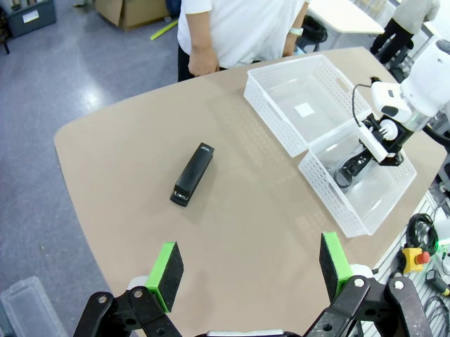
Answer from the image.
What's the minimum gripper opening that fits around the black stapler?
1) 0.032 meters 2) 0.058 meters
1
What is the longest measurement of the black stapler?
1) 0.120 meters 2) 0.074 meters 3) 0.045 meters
1
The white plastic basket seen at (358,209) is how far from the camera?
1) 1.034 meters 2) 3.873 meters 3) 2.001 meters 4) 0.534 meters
4
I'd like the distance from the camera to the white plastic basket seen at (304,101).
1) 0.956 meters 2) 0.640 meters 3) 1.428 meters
2
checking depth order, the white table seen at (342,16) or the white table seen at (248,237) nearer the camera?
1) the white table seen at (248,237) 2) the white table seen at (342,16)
1
